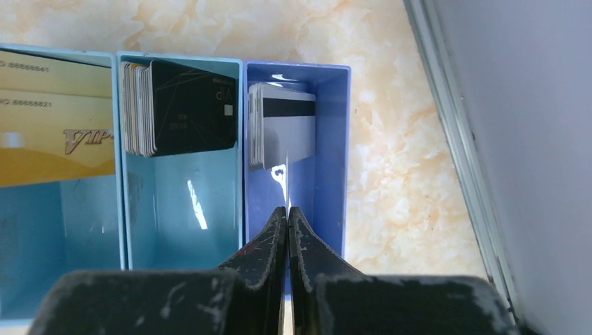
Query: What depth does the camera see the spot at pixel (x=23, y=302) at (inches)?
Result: 7.6 inches.
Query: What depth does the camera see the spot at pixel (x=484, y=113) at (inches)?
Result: 12.5 inches.
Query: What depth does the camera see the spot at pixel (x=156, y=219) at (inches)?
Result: 10.3 inches.
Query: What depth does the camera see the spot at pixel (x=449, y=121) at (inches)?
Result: 12.3 inches.
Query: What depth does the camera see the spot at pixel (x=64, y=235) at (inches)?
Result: 9.7 inches.
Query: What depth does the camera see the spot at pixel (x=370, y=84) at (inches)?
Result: 11.4 inches.
